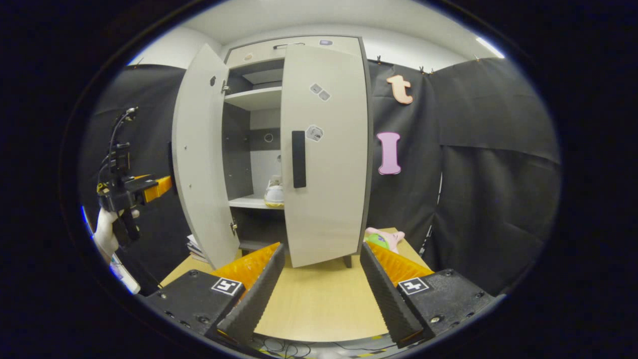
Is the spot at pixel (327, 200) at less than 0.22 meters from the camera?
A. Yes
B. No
B
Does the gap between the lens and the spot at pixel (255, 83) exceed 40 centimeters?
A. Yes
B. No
A
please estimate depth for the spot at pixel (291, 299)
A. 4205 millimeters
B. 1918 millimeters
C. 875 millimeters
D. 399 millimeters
D
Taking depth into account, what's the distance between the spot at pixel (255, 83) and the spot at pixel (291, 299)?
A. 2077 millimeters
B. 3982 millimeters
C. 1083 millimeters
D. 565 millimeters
C
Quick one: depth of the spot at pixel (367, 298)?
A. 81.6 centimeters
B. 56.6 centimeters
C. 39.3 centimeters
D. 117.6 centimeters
C
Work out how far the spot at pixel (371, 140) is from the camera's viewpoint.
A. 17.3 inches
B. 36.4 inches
A
